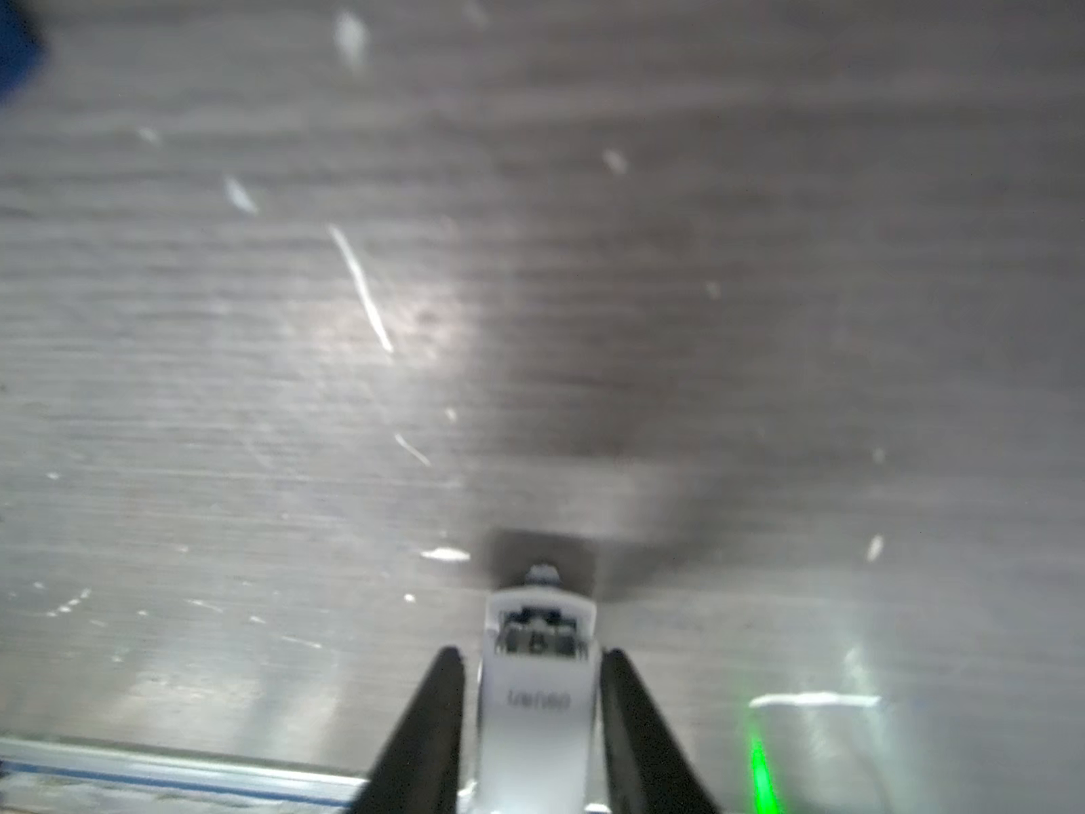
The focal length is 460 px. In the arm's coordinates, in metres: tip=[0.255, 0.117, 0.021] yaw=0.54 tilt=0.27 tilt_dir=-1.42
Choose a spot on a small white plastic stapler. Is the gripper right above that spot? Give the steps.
Small white plastic stapler: at (538, 697)
Where the gripper would land: (548, 670)
Gap right in the image ≈ -0.002 m
Gap up in the image ≈ 0.009 m (as if seen from straight overhead; perspective puts the point's pixel below the landing spot)
Image right, in the arm's axes = (cos(yaw), sin(yaw)) = (cos(0.54), sin(0.54)) = (0.858, 0.514)
Image up, in the arm's axes = (-sin(yaw), cos(yaw)) = (-0.514, 0.858)
Move = gap right × image right + gap up × image up = -0.002 × (0.858, 0.514) + 0.009 × (-0.514, 0.858) = (-0.006, 0.007) m
New position = tip + move = (0.255, 0.117) + (-0.006, 0.007) = (0.249, 0.124) m
Distance to move = √((-0.006)² + 0.007²) = 0.009 m
Lined up (within 0.02 m)? 0.009 < 0.02, so yes
